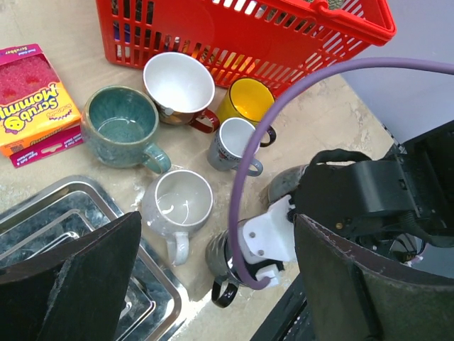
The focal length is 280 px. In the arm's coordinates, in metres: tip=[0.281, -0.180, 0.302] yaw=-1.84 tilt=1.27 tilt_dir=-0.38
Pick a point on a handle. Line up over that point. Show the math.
Handle: pixel (158, 163)
Where the gripper would land: (152, 264)
Error right in the picture: about -0.014 m (measured parallel to the ground, though from here the point appears right of the landing spot)
Error up in the picture: about 0.128 m
Picture right, in the arm's axes = (cos(yaw), sin(yaw)) = (cos(-1.84), sin(-1.84)) = (-0.266, -0.964)
Picture up, in the arm's axes = (-sin(yaw), cos(yaw)) = (0.964, -0.266)
Move = error right * picture right + error up * picture up = -0.014 * (-0.266, -0.964) + 0.128 * (0.964, -0.266) = (0.127, -0.021) m
New position = tip + move = (0.281, -0.180) + (0.127, -0.021) = (0.408, -0.201) m
Distance to move = sqrt(0.127^2 + (-0.021)^2) = 0.129 m
Lined up before moving (within 0.02 m)? 0.129 >= 0.02, so no
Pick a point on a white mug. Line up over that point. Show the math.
White mug: pixel (177, 202)
Where the gripper would land: (152, 264)
Error right in the picture: about 0.028 m
Error up in the picture: about 0.094 m
Picture right, in the arm's axes = (cos(yaw), sin(yaw)) = (cos(-1.84), sin(-1.84)) = (-0.266, -0.964)
Picture up, in the arm's axes = (-sin(yaw), cos(yaw)) = (0.964, -0.266)
Move = error right * picture right + error up * picture up = 0.028 * (-0.266, -0.964) + 0.094 * (0.964, -0.266) = (0.083, -0.052) m
New position = tip + move = (0.281, -0.180) + (0.083, -0.052) = (0.364, -0.232) m
Distance to move = sqrt(0.083^2 + (-0.052)^2) = 0.098 m
Lined up before moving (within 0.02 m)? 0.098 >= 0.02, so no
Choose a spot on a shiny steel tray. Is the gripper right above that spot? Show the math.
Shiny steel tray: pixel (74, 206)
Where the gripper would land: (152, 264)
Error right in the picture: about -0.113 m
Error up in the picture: about 0.072 m
Picture right, in the arm's axes = (cos(yaw), sin(yaw)) = (cos(-1.84), sin(-1.84)) = (-0.266, -0.964)
Picture up, in the arm's axes = (-sin(yaw), cos(yaw)) = (0.964, -0.266)
Move = error right * picture right + error up * picture up = -0.113 * (-0.266, -0.964) + 0.072 * (0.964, -0.266) = (0.099, 0.090) m
New position = tip + move = (0.281, -0.180) + (0.099, 0.090) = (0.380, -0.090) m
Distance to move = sqrt(0.099^2 + 0.090^2) = 0.134 m
Lined up (within 0.02 m)? 0.134 >= 0.02, so no
